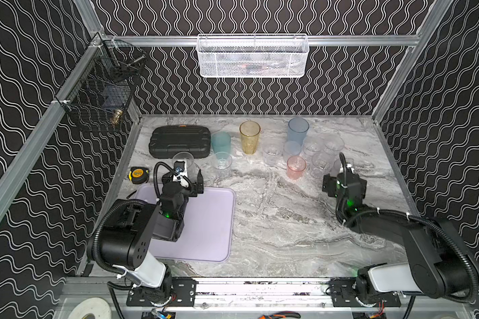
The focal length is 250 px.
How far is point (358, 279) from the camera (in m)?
0.680
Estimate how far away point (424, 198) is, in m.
0.936
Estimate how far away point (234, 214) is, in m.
0.906
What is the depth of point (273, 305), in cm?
74.7
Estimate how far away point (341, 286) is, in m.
0.765
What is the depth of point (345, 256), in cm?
82.9
